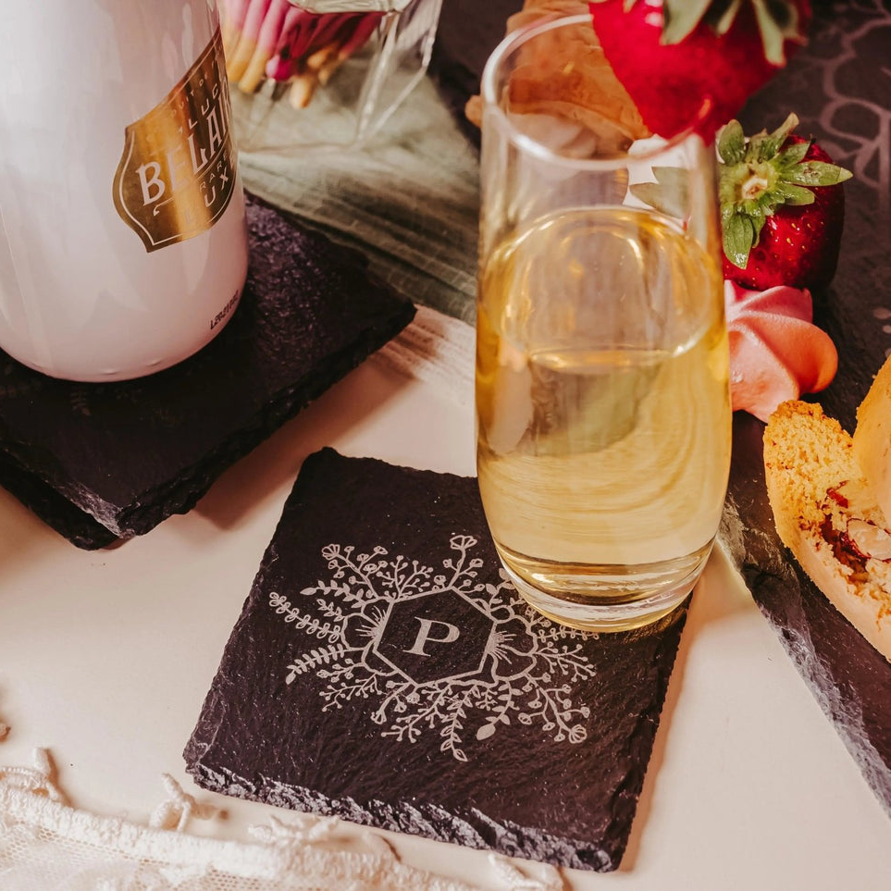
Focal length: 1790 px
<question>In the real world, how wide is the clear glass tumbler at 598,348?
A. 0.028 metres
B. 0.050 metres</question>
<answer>B</answer>
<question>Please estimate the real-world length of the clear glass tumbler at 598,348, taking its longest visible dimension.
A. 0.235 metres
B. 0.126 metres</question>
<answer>B</answer>
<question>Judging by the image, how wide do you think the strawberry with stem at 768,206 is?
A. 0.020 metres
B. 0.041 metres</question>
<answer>B</answer>
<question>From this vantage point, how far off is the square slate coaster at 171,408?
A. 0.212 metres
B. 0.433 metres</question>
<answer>B</answer>
